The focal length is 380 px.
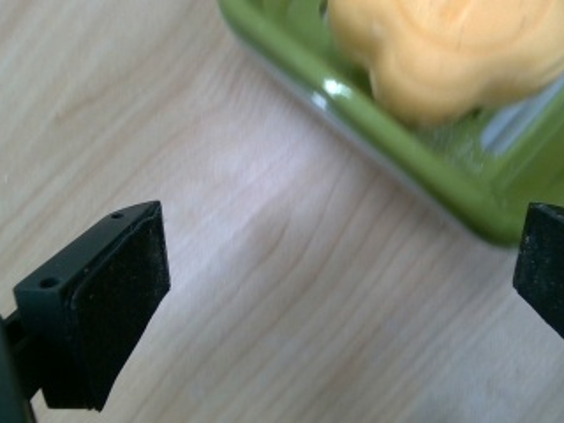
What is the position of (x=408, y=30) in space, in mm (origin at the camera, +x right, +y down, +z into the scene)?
(31, -45, 93)

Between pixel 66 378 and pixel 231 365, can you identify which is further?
pixel 231 365

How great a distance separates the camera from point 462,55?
0.090 metres

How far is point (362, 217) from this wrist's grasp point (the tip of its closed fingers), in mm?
29

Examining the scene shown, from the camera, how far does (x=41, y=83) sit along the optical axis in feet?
0.522

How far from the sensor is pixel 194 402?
14.9 cm

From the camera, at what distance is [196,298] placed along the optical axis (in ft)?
0.489

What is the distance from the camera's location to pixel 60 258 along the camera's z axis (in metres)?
0.070

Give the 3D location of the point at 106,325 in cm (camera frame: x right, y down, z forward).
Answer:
(-3.2, 2.1, 7.1)

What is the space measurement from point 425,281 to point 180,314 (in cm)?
9.3

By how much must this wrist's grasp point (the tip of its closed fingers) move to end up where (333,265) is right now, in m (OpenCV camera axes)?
(0.004, 0.012, 0.027)

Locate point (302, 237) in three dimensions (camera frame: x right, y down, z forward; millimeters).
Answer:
(8, 9, 142)

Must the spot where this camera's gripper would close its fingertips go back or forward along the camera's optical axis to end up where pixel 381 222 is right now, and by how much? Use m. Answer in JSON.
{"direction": "forward", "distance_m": 0.024}

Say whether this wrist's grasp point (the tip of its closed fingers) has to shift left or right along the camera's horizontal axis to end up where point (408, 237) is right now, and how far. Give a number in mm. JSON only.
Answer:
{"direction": "right", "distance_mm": 30}

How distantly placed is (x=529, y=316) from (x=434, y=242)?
0.042 m

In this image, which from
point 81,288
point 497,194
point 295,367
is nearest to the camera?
point 81,288

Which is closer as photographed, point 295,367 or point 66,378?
point 66,378

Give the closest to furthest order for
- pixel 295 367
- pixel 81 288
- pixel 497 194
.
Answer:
pixel 81 288, pixel 497 194, pixel 295 367

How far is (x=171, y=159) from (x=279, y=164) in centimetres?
4.2

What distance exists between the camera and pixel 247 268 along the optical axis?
0.145m

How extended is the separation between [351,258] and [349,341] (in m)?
0.031

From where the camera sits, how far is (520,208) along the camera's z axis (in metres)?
0.110

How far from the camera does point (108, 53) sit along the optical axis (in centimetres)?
15.4

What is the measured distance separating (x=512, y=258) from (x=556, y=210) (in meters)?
0.057

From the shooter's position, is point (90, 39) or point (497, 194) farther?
point (90, 39)

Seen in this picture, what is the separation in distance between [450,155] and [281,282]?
74mm

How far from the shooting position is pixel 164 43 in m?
0.150
